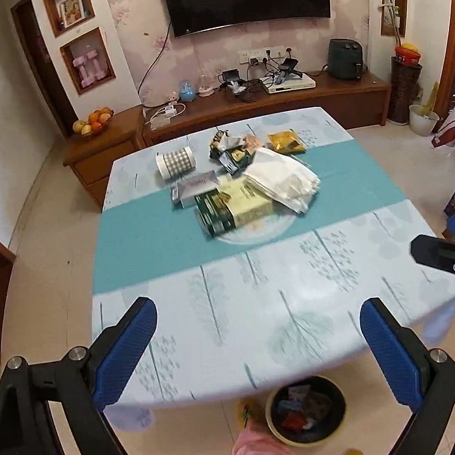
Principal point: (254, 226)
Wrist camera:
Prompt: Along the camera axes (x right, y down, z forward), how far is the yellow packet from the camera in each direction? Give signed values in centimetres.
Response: (7.1, -20.2, 57.0)

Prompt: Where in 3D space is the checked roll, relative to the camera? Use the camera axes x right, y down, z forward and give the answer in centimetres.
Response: (-17.8, -15.2, 54.7)

